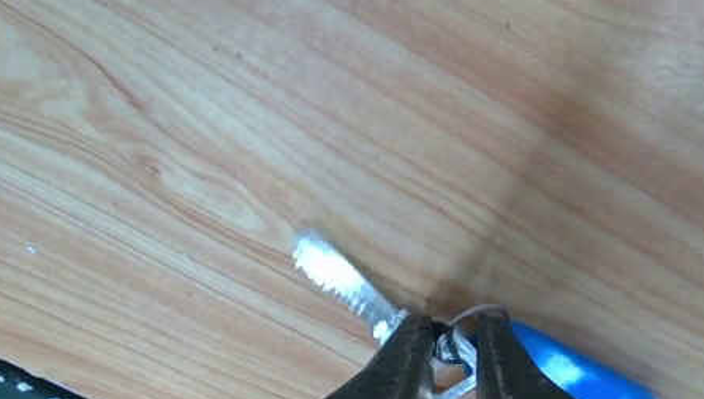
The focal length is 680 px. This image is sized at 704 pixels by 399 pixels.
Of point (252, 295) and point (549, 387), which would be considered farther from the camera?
point (252, 295)

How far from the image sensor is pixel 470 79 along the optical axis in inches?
5.10

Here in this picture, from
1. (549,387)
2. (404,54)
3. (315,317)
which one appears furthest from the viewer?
(315,317)

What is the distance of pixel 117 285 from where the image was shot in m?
0.171

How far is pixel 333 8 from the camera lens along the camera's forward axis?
0.432 feet

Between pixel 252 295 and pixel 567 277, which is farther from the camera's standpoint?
pixel 252 295

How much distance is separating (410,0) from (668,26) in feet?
0.154

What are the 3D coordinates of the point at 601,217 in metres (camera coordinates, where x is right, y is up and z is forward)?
(0.051, -0.004, 0.133)

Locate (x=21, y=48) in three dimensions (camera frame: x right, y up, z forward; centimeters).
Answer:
(-6.6, 3.0, 15.2)

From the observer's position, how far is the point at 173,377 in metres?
0.178

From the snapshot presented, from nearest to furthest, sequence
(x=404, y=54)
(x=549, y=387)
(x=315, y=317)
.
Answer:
(x=549, y=387), (x=404, y=54), (x=315, y=317)

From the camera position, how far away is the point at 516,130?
131 millimetres

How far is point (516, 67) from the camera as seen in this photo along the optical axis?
126 millimetres

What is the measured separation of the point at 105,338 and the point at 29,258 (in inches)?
1.01

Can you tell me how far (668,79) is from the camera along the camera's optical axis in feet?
0.392

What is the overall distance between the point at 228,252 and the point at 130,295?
30 millimetres

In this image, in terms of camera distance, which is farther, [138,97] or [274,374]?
[274,374]

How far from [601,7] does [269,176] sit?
7.5cm

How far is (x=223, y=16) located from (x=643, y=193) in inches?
3.49

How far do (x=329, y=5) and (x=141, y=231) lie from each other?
6.9cm

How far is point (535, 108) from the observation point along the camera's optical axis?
0.128m

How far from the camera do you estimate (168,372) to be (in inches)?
7.00

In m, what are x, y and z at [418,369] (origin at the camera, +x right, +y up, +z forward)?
(0.012, -0.029, 0.116)
